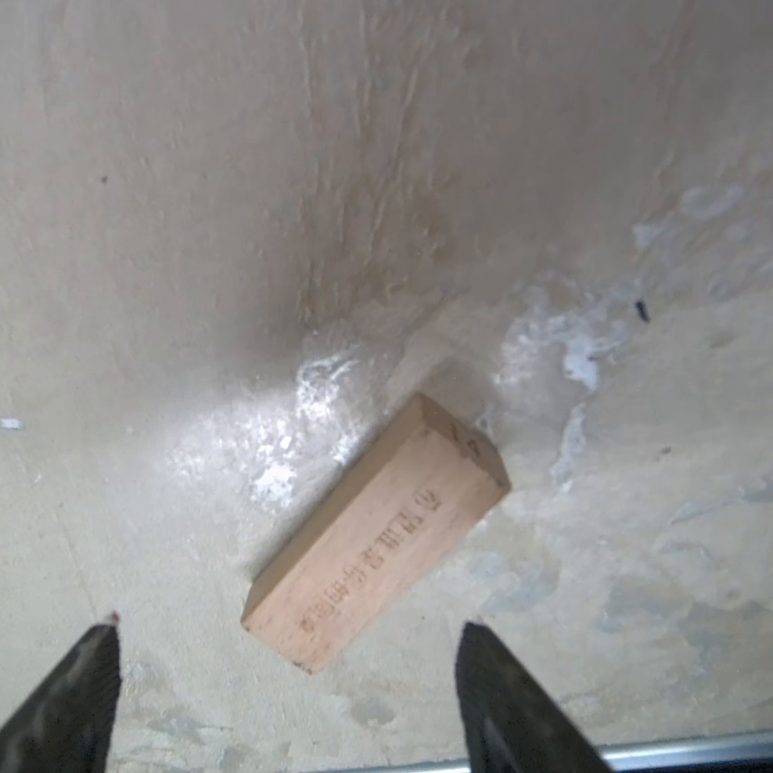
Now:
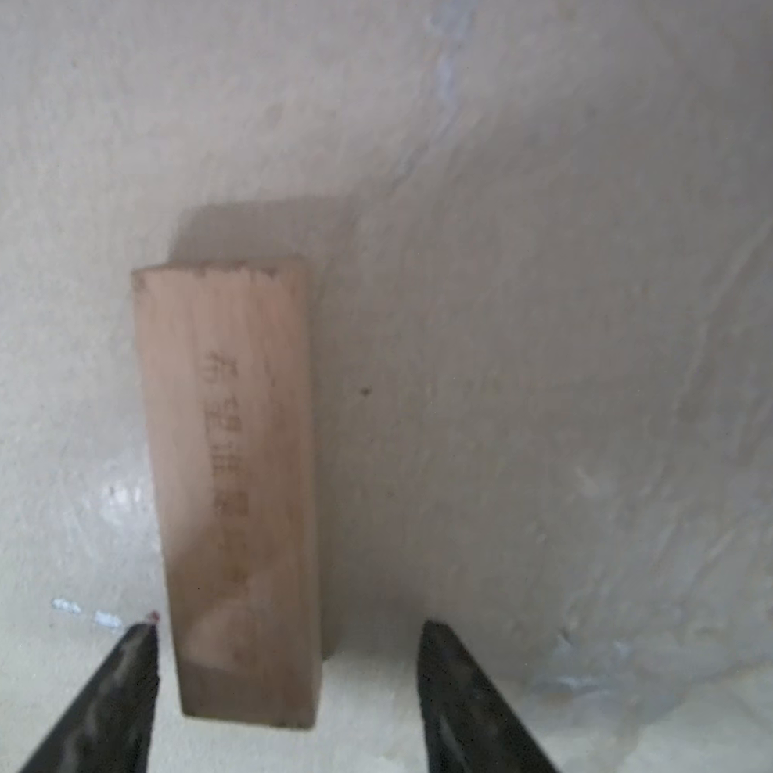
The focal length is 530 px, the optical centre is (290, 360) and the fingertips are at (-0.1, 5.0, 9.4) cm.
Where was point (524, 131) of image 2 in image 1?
out of view
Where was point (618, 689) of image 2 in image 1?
[358, 357]
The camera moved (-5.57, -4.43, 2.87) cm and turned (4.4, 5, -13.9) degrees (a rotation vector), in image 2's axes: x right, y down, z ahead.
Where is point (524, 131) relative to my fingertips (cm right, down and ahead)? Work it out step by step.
Same point in image 1: out of view, so can't triangulate
Depth by eye ≈ 7.7 cm
Right of the camera ≈ 3.4 cm
Down from the camera ≈ -3.1 cm
Offset = (right, down, depth) − fingertips = (3.4, -3.1, 7.7) − (-0.1, 5.0, 9.4) = (3.5, -8.1, -1.7) cm
Between the fingers? no
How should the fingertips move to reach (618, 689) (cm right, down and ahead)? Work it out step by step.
Same point in image 1: (358, 357)
Lens distortion: small
Corrected for the turn = (358, 357) rotated by (-4.4, -5, 13.9) degrees = (306, 408)
Disparity in x = 306 − 618 = -312 px
Pixels from centre = 306 − 290 = 16 px
Depth = (focal length × move right − pixels from centre × move ahead) ÷ disparity = (530 × (-5.57) − 16 × 2.87) ÷ (-312) = (-2952.1 − 45.92) ÷ (-312) = -2998.02 ÷ (-312) = 9.6 cm
Right of the camera ≈ 6.0 cm
Down from the camera ≈ 5.6 cm
Offset = (right, down, depth) − fingertips = (6.0, 5.6, 9.6) − (-0.1, 5.0, 9.4) = (6.1, 0.6, 0.2) cm
Between the fingers? no
